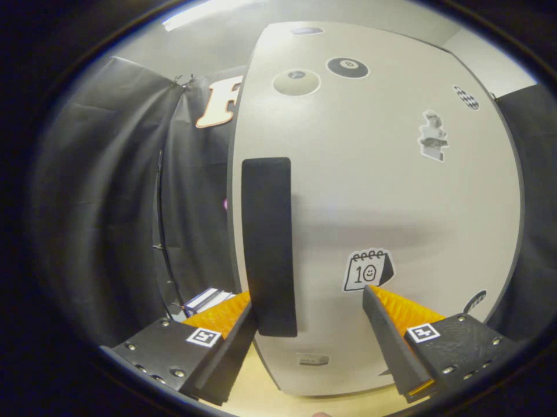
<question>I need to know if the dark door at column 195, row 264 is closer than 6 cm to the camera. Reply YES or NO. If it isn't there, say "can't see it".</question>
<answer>can't see it</answer>
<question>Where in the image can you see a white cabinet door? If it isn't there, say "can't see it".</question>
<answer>column 380, row 190</answer>
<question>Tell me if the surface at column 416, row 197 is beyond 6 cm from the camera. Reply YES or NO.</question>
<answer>YES</answer>
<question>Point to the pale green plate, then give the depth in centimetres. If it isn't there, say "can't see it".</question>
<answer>can't see it</answer>
